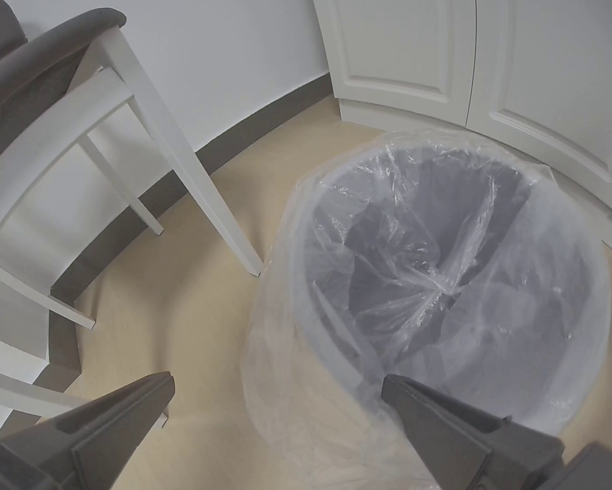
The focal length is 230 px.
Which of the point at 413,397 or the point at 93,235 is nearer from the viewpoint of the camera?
the point at 413,397

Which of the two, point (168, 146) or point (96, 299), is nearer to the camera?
point (168, 146)

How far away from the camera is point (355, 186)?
191 mm

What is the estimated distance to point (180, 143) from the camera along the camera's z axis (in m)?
0.228

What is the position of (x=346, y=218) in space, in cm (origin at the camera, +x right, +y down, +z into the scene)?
(3.3, -2.2, 18.9)

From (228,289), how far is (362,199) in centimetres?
33.2

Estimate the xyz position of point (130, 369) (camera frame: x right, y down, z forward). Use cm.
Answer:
(-35.8, 25.4, 35.0)

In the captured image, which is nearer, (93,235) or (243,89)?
(93,235)

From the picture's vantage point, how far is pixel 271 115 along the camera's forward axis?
78.7 cm

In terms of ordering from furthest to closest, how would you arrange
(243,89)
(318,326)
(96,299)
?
(243,89)
(96,299)
(318,326)

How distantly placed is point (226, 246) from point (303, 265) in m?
0.398

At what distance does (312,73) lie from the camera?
81.5 cm

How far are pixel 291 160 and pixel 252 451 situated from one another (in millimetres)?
687

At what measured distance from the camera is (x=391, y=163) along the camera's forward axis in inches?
7.76

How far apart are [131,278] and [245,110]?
0.640 metres

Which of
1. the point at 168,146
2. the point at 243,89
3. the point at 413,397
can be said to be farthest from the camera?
the point at 243,89

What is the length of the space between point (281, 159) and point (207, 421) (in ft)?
2.206

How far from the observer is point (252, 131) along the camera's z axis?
76.7cm

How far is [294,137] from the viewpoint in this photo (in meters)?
0.746

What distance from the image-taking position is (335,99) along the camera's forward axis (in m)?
0.888

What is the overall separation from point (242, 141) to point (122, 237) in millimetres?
509

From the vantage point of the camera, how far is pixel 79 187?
0.426m

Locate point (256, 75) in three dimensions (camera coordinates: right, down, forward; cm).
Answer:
(-15.0, -57.0, 66.7)
